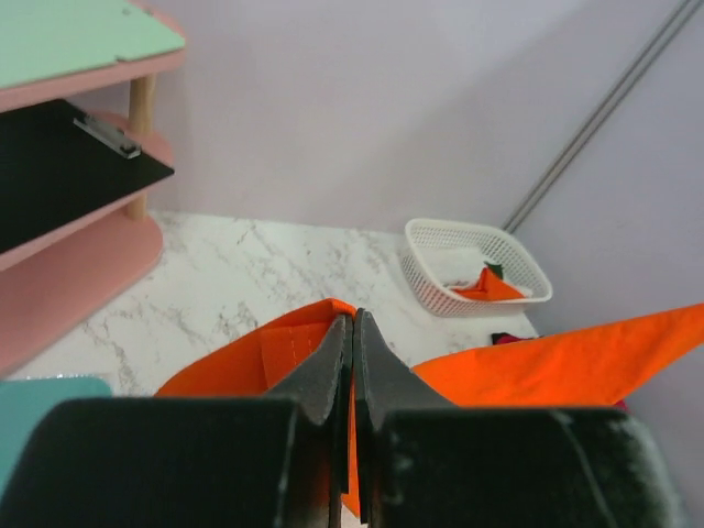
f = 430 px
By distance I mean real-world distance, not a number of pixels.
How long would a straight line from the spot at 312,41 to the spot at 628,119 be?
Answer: Close to 68.2cm.
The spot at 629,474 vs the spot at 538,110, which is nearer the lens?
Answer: The spot at 629,474, I think.
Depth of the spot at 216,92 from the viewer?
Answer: About 67.9cm from the camera.
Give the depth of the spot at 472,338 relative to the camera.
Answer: 89.5cm.
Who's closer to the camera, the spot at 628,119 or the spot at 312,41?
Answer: Should be the spot at 312,41.
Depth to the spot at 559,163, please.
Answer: About 102.2cm from the camera.
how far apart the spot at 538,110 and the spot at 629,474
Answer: Looks like 100.3cm.
